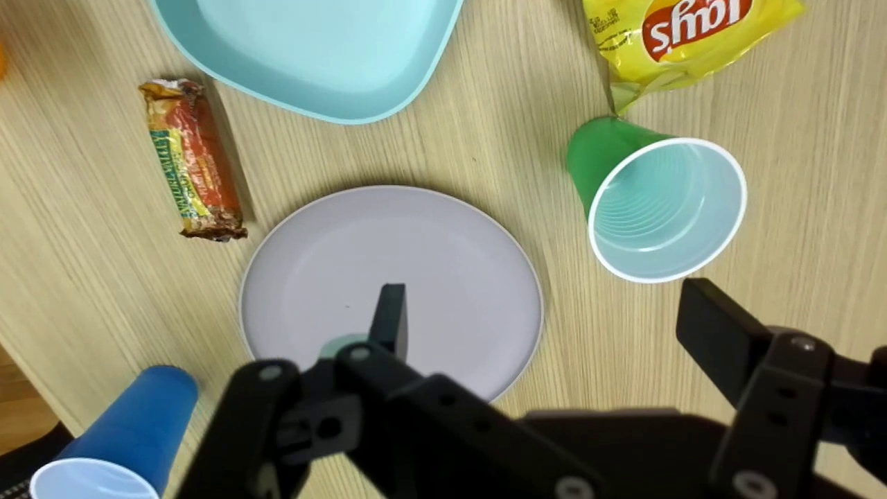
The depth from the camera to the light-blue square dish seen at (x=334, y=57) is 35.7 cm.
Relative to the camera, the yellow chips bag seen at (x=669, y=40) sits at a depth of 33.4 cm.
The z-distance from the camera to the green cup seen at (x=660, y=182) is 36.7 cm.
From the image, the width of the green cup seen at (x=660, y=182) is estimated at 10.0 cm.
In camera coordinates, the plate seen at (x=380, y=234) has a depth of 42.0 cm.
